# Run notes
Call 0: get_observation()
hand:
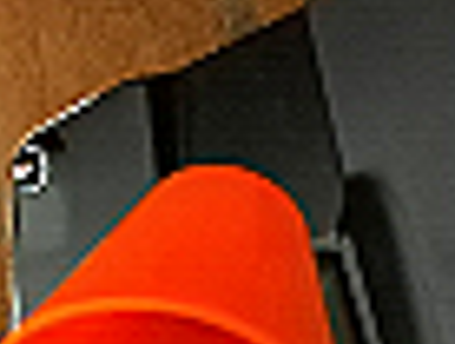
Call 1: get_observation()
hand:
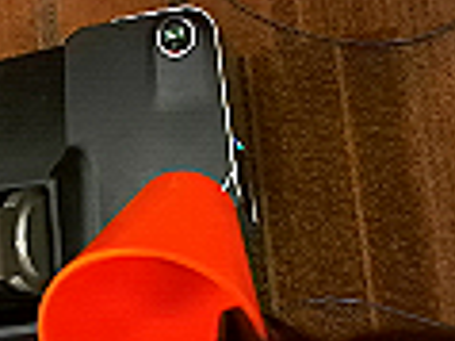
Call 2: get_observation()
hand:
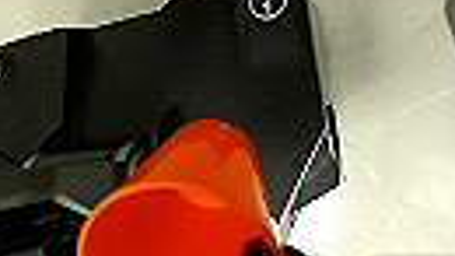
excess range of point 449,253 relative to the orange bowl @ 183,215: 0.455 m
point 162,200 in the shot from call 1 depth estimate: 0.170 m
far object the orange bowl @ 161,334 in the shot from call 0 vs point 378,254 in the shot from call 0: point 378,254 in the shot from call 0
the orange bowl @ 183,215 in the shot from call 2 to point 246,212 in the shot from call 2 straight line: 0.074 m
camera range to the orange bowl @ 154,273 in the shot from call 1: 0.167 m
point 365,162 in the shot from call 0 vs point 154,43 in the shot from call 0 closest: point 365,162 in the shot from call 0
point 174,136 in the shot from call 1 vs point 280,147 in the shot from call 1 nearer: point 174,136 in the shot from call 1
